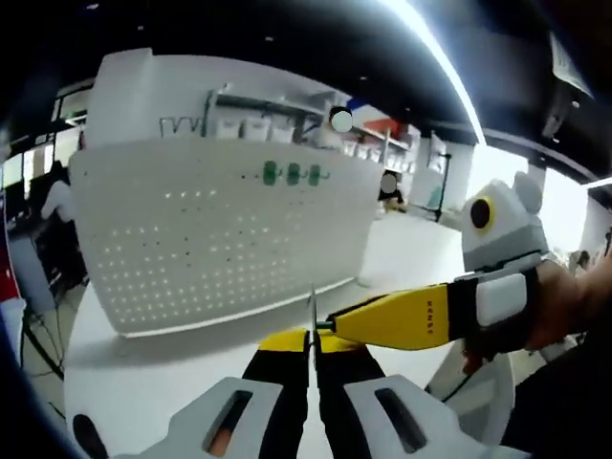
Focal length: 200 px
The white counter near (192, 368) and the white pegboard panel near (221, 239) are 25.6 centimetres apart.
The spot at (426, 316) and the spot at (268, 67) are 337.9 centimetres apart.
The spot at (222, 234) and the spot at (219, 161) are 12.9 centimetres apart.
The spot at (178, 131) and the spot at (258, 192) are 258.8 centimetres apart.
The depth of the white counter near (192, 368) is 26.7 centimetres.
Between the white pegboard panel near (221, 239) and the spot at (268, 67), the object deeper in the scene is the spot at (268, 67).
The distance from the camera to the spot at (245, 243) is 37.5 centimetres.
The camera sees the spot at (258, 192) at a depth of 35.5 centimetres.
